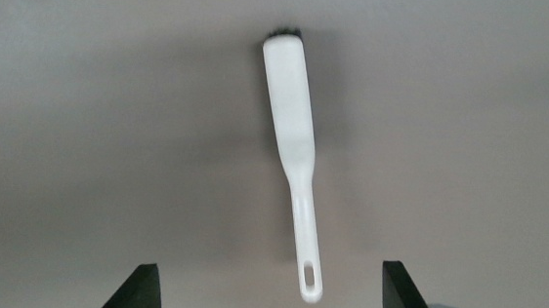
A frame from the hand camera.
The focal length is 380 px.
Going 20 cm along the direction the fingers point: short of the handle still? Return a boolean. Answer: true
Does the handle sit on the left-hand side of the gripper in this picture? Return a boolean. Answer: false
